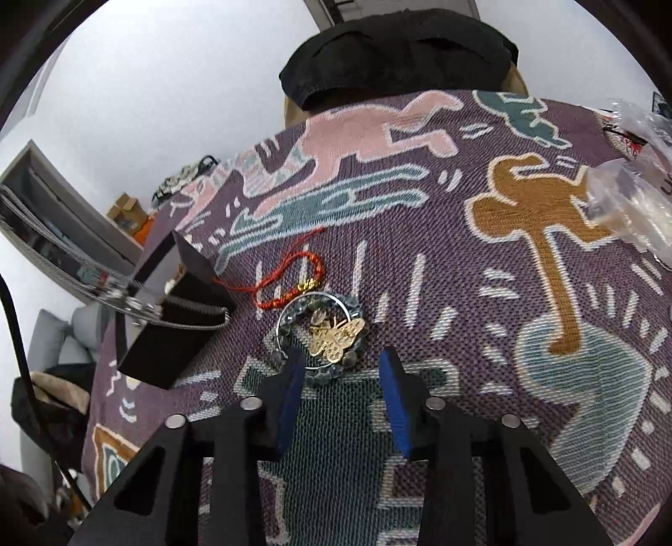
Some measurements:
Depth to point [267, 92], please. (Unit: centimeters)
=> 115.9 centimeters.
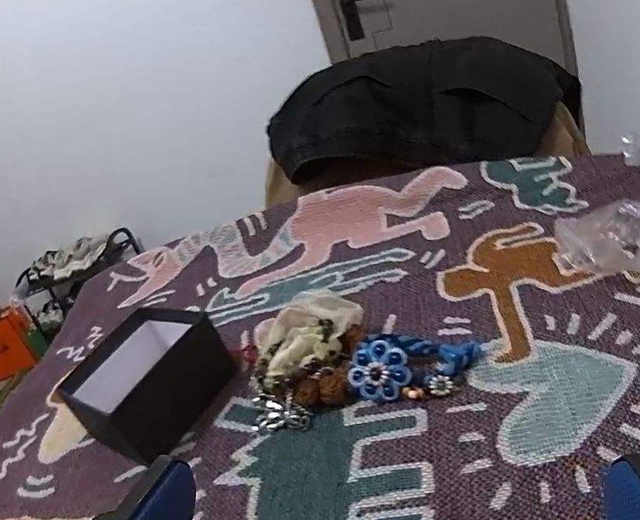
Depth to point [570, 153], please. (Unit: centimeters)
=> 64.3 centimeters.
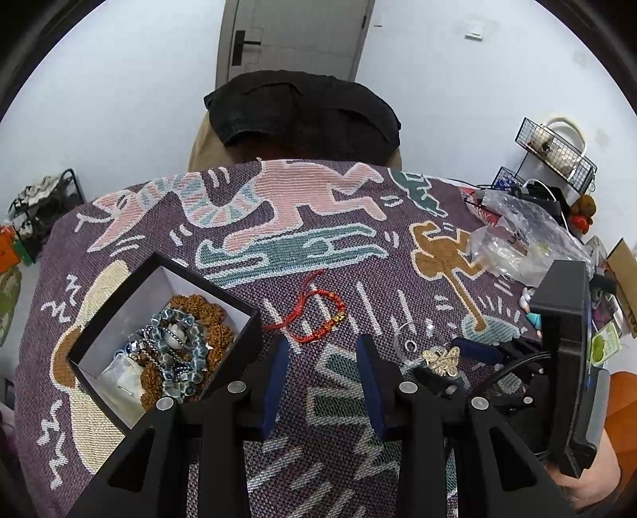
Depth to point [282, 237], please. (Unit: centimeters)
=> 28.0 centimeters.
